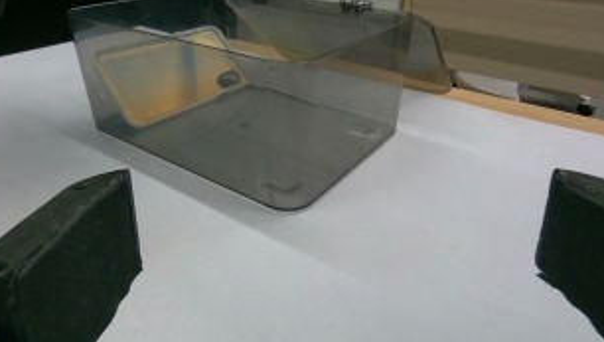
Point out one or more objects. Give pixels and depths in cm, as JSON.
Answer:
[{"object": "box", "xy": [257, 89], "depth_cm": 23.6}]

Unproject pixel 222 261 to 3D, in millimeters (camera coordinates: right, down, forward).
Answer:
(-44, 49, 236)

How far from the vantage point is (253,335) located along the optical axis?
0.20 metres

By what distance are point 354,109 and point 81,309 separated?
0.23 metres

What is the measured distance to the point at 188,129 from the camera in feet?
0.95

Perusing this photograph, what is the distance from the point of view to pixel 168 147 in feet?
1.02

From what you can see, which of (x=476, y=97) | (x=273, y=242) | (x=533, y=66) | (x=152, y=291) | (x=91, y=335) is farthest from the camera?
(x=533, y=66)

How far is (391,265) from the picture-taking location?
235mm

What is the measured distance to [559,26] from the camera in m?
1.23

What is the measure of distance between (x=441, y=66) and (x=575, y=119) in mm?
165

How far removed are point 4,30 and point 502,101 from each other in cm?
93.3

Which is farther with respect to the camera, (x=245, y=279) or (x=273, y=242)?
(x=273, y=242)

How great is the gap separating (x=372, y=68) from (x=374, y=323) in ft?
0.54

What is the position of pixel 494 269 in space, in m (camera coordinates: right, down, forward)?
(0.105, 0.054, 0.235)

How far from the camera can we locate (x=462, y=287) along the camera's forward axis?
223 mm

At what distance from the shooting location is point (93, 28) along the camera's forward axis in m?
0.30

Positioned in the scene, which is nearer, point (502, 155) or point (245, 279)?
point (245, 279)

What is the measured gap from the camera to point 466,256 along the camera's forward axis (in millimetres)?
243
